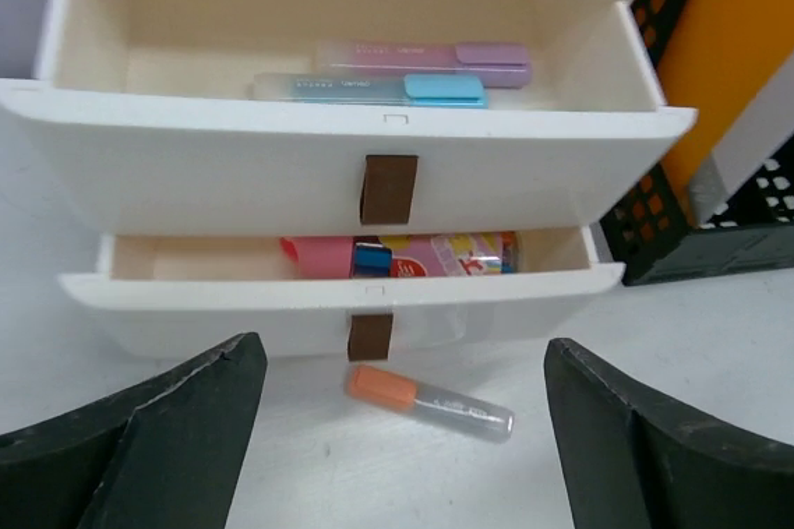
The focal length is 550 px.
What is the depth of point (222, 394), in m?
0.122
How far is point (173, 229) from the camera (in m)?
0.243
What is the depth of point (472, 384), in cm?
40.5
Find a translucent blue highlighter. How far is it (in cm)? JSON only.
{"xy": [412, 90], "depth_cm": 27.7}
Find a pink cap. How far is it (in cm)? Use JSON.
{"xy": [318, 257], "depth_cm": 29.1}
